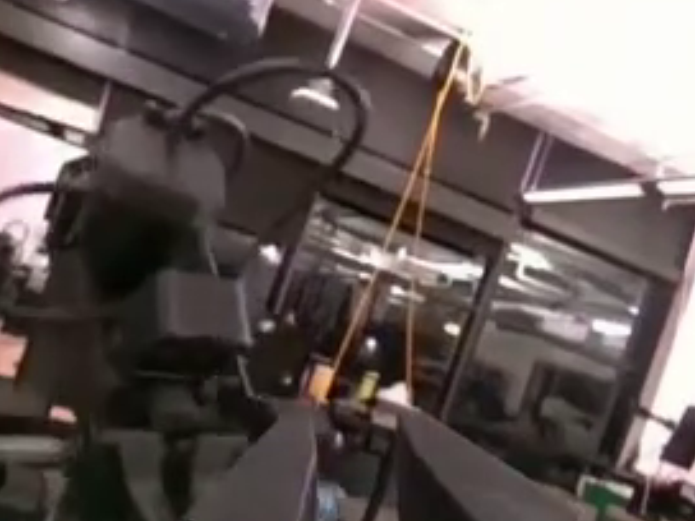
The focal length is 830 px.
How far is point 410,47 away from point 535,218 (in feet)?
4.492

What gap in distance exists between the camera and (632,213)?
18.780 feet

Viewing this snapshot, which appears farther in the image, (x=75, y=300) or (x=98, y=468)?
(x=75, y=300)

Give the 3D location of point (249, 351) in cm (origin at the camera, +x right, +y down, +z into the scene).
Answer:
(-4.5, 4.1, 37.2)

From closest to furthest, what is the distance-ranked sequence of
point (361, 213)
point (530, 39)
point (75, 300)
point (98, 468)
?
point (98, 468), point (75, 300), point (530, 39), point (361, 213)

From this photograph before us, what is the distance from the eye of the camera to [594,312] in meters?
5.641

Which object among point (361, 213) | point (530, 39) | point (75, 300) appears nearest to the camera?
point (75, 300)

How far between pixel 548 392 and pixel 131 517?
17.864ft

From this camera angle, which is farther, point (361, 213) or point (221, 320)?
point (361, 213)

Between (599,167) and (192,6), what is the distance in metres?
2.814

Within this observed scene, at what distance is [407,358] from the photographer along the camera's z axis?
17.334 ft

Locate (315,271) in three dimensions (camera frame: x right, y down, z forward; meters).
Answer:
(-0.207, 0.078, 5.166)

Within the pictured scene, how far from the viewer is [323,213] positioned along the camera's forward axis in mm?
5209

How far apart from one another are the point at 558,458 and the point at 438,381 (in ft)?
3.268

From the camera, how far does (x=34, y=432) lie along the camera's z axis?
0.333 metres

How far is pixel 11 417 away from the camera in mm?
329

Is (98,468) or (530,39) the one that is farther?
(530,39)

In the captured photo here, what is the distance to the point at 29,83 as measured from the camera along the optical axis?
4722mm

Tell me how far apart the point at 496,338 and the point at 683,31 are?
220.4 centimetres

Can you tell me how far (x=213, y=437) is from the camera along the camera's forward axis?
1.207ft

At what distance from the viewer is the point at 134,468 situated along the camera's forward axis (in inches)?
13.29

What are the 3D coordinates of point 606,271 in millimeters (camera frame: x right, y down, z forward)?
(1718, 87, 5669)

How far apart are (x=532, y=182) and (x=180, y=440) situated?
537.8 centimetres
